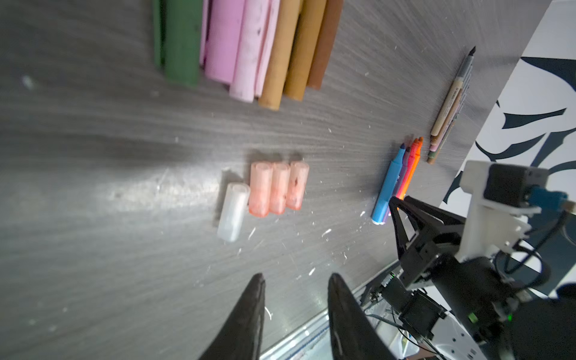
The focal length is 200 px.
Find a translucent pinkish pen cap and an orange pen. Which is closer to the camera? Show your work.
Translucent pinkish pen cap: pixel (298, 166), depth ≈ 15.8 cm
Orange pen: pixel (418, 141), depth ≈ 29.5 cm
Comparison: 15.8 < 29.5
Answer: translucent pinkish pen cap
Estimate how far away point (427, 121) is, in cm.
30.6
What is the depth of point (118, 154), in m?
0.093
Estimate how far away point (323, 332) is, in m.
0.387
